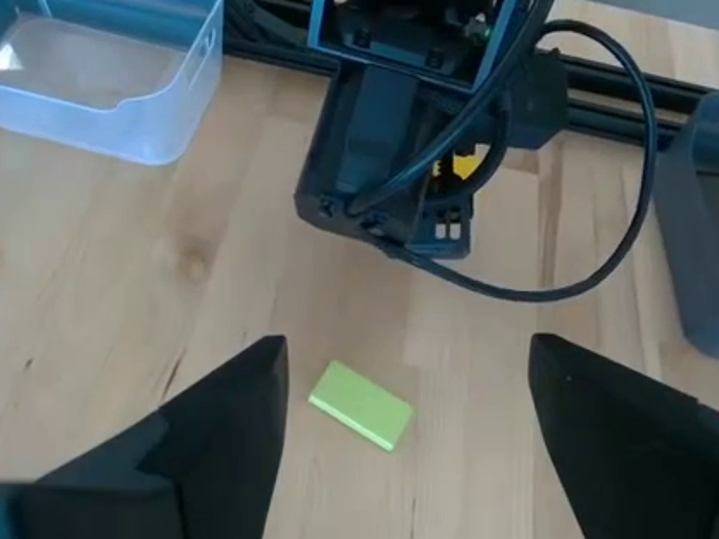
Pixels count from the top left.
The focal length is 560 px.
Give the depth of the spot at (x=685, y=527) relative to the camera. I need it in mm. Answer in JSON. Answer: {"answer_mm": 65}
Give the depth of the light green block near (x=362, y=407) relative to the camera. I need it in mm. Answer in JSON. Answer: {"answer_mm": 351}
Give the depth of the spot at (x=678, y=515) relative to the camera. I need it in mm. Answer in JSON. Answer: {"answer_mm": 66}
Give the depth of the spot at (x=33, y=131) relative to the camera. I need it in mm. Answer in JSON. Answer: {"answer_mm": 429}
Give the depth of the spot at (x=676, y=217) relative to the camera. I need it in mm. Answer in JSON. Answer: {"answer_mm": 435}
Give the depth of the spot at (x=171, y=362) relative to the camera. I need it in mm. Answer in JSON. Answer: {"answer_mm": 364}
